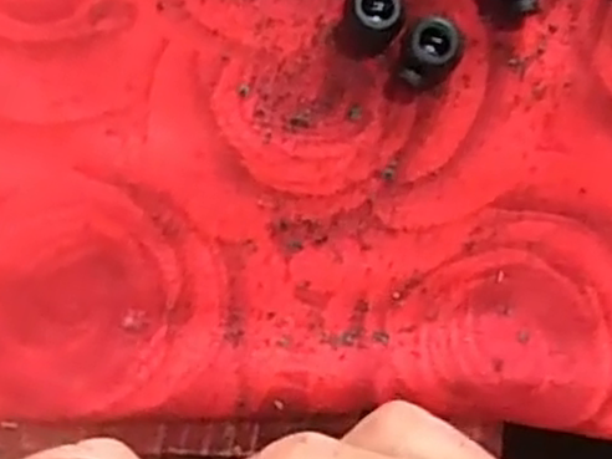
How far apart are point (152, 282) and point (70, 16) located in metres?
0.068

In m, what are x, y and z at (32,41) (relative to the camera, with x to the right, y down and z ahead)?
(-0.066, -0.046, 0.230)

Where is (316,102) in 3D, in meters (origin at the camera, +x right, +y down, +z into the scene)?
(0.003, -0.033, 0.238)

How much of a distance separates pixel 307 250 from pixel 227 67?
0.051 m

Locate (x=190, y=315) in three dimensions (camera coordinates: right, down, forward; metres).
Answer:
(-0.028, 0.021, 0.233)

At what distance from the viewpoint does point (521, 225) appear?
0.782 ft

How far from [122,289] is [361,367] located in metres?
0.062

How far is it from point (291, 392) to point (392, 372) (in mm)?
25

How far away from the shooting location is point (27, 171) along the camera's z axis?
227 mm

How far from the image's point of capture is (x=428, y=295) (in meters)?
0.235

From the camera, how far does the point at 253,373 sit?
0.230 m

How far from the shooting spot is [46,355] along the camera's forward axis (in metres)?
0.230

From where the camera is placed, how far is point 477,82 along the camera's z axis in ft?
0.779

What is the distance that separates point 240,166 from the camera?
23.5cm

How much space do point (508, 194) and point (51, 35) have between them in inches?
4.74

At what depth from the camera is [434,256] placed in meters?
0.234

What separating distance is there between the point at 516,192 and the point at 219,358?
86mm

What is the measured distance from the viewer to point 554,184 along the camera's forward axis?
238 mm
